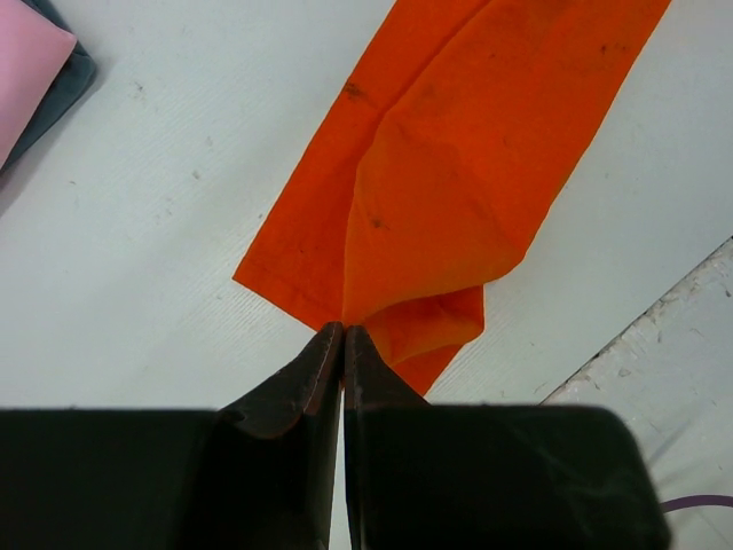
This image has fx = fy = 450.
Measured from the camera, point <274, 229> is 14 inches away.
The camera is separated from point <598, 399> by 14 inches.
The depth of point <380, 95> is 14 inches.
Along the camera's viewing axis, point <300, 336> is 14 inches out.
